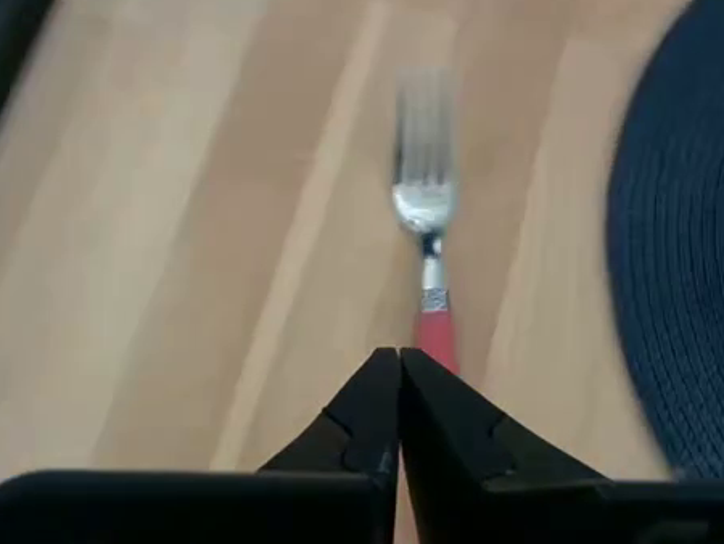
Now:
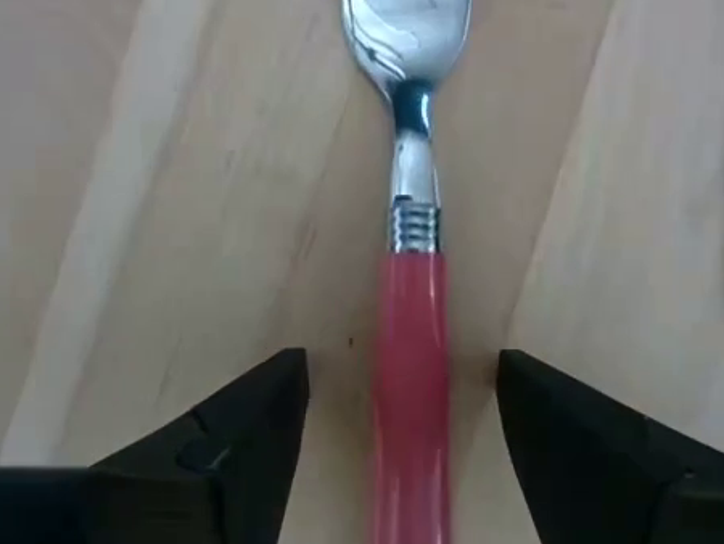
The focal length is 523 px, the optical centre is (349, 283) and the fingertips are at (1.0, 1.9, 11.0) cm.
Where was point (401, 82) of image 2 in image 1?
[426, 233]
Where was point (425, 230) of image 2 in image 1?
[441, 301]
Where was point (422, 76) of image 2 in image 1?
[435, 230]
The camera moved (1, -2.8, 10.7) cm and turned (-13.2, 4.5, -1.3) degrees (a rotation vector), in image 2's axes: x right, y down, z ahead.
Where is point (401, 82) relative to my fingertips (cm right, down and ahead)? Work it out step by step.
In image 1: (426, 233)
Lens distortion: small, but the parallax is too slight for a reliable depth
Depth by eye ≈ 10.7 cm
Right of the camera = (x − centre x) × depth ÷ focal length = (401 − 349) × 10.7 ÷ 523 = 1.1 cm
Down from the camera = (y − centre y) × depth ÷ focal length = (82 − 283) × 10.7 ÷ 523 = -4.1 cm
Offset = (right, down, depth) − fingertips = (1.1, -4.1, 10.7) − (1.0, 1.9, 11.0) = (0.1, -6.0, -0.3) cm
Would closing now pinch that exact spot? no
